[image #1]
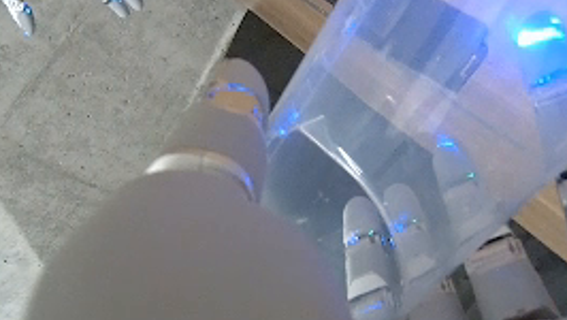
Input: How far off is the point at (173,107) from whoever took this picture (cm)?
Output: Approx. 116.2 centimeters.
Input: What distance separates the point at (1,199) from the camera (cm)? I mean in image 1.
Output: Approx. 100.3 centimeters.
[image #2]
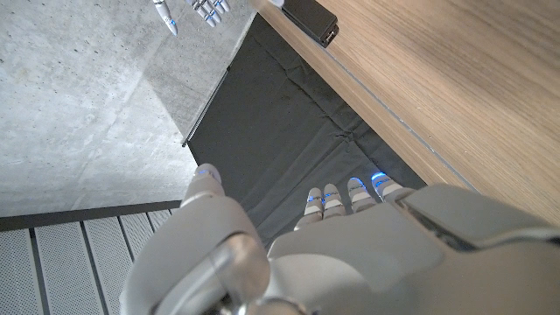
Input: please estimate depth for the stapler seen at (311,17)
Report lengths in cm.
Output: Approx. 32.0 centimeters.
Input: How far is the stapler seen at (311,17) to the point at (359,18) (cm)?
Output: Approx. 9.6 centimeters.
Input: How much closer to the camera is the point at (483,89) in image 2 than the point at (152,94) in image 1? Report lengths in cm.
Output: 93.6 centimeters.
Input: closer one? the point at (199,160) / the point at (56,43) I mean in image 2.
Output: The point at (56,43).
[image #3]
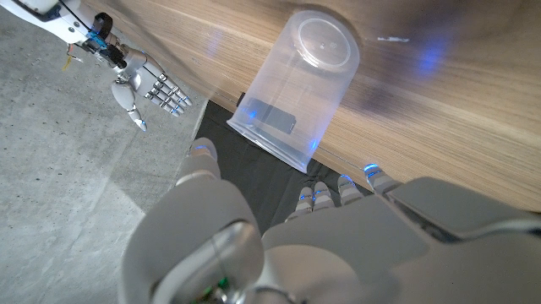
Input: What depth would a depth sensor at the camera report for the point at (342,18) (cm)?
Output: Approx. 12.6 centimeters.
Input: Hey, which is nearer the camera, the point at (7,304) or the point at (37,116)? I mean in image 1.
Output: The point at (37,116).
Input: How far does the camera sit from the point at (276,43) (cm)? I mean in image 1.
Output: Approx. 105.7 centimeters.
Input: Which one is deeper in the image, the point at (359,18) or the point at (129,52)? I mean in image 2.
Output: The point at (129,52).
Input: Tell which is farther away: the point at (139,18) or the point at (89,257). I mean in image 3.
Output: The point at (89,257).
